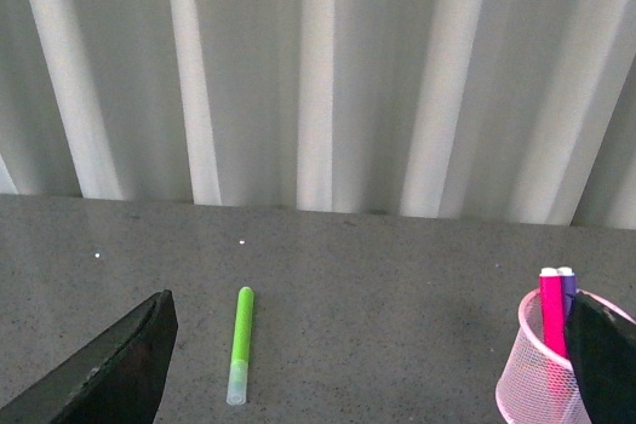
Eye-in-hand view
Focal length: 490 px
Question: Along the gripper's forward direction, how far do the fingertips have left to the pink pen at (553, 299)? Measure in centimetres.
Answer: 18.6 centimetres

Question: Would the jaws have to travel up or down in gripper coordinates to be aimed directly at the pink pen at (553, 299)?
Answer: down

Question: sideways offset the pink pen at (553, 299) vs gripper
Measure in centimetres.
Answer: right: 15.5 centimetres

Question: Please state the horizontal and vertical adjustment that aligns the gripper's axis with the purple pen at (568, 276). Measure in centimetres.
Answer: right: 16.5 centimetres, down: 14.0 centimetres

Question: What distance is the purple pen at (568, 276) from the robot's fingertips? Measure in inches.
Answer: 11.4 inches

